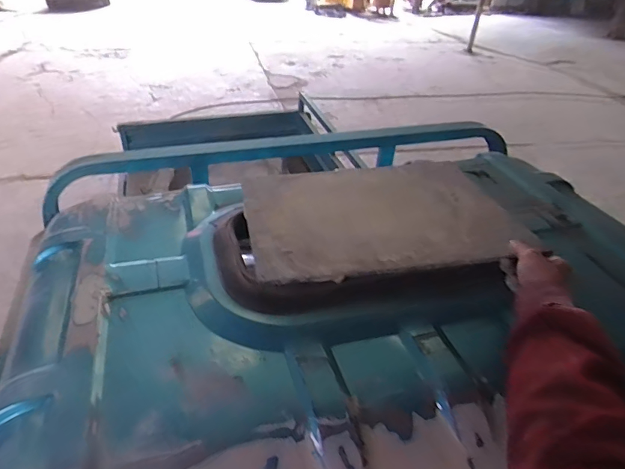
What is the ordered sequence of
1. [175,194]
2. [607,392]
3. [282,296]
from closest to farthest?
[607,392], [282,296], [175,194]

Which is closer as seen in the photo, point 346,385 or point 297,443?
point 297,443

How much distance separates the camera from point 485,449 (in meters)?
0.51

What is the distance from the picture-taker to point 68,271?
0.65 m

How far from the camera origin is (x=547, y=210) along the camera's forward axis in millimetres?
914

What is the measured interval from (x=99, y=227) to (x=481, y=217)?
66.5 cm

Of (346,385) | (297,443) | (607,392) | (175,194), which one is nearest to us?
(607,392)

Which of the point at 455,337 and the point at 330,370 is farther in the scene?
the point at 455,337

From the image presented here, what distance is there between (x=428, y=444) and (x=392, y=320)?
16.1 cm

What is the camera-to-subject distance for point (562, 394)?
0.44 m

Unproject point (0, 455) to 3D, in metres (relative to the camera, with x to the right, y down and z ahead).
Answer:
(-0.334, 0.237, 0.434)

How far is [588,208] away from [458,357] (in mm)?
565

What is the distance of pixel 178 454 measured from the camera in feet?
1.47

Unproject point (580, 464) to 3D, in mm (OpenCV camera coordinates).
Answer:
(232, 200, 399)

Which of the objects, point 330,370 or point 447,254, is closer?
point 330,370

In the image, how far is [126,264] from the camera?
0.67 metres

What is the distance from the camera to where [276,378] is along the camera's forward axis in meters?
0.52

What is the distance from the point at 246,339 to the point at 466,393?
278mm

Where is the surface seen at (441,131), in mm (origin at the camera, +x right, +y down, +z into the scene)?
(358, -287, 1249)

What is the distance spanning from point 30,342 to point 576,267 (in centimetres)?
88.3

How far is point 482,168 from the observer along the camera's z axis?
1.06 meters

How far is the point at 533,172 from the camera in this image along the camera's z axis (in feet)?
3.48

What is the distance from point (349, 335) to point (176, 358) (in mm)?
228
